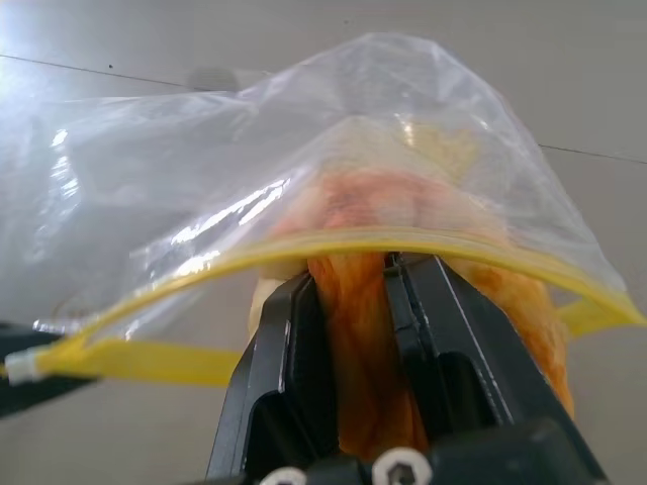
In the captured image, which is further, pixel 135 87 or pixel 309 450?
pixel 135 87

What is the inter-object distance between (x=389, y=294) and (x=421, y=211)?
2.6 centimetres

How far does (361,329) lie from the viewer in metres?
0.080

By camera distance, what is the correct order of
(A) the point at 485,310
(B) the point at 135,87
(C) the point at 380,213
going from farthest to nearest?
1. (B) the point at 135,87
2. (C) the point at 380,213
3. (A) the point at 485,310

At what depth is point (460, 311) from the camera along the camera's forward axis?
0.064m

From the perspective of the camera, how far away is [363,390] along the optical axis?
0.078 metres

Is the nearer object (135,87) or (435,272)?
(435,272)

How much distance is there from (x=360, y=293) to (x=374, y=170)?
0.036 m

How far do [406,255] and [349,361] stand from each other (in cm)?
2.4

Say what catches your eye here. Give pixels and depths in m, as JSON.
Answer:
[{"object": "orange snack", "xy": [350, 313], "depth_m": 0.081}]

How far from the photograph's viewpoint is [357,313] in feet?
0.264

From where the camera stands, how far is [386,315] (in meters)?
0.079

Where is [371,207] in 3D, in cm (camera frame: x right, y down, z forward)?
(1.2, -0.8, 9.2)

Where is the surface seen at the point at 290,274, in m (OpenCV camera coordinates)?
(-0.007, 0.008, 0.094)

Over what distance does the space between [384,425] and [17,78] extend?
352 mm

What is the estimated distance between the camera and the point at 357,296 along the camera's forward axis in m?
0.082

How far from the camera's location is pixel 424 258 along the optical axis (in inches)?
3.12

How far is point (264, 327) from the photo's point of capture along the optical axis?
0.242ft
